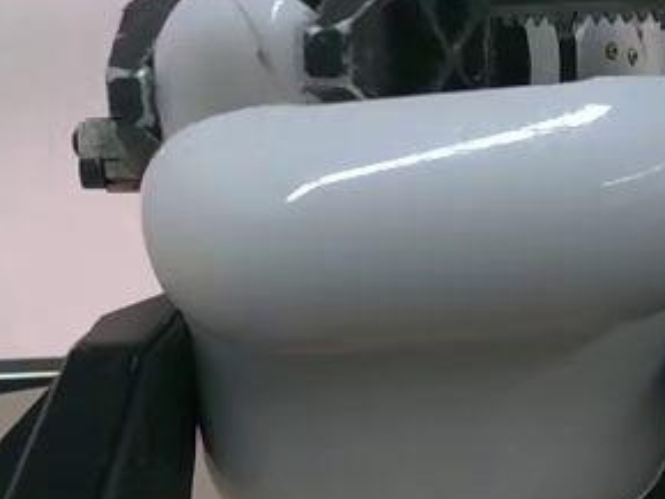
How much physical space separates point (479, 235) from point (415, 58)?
0.143 feet

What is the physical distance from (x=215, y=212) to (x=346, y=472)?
0.031 meters

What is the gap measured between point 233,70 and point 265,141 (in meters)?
0.026

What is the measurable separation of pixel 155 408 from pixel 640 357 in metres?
0.046

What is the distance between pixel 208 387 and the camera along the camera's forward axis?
0.307 ft

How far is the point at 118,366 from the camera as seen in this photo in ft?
0.268

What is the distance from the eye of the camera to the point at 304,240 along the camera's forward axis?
7.5 centimetres

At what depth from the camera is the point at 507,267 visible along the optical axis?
0.075 metres

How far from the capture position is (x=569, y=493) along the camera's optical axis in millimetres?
92

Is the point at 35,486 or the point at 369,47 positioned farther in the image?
the point at 369,47

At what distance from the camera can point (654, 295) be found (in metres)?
0.078

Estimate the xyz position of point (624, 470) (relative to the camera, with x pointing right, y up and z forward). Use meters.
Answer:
(0.030, -0.023, 0.092)

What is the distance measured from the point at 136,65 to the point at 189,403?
0.129 feet

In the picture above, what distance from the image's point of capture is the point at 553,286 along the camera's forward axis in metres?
0.076

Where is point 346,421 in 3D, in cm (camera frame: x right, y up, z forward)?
(0.1, -1.7, 8.9)

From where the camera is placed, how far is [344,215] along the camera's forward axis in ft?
0.246

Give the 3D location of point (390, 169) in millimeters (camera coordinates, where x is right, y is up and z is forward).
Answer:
(5, 7, 76)

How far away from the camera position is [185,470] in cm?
9.2
